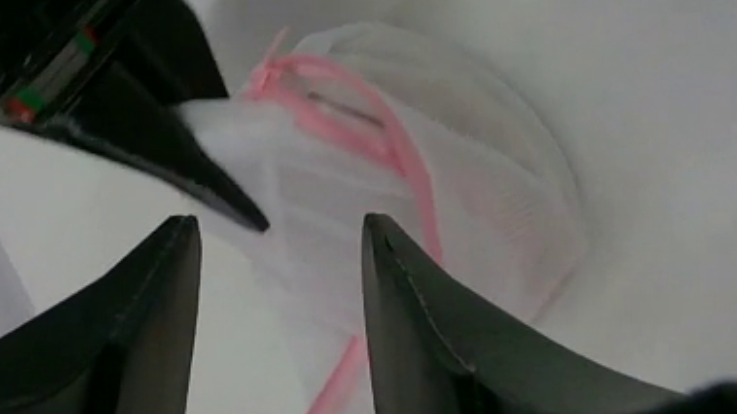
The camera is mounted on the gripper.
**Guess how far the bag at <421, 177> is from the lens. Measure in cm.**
It's 22.9 cm away.

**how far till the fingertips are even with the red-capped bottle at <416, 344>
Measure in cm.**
No red-capped bottle in view, so I can't say.

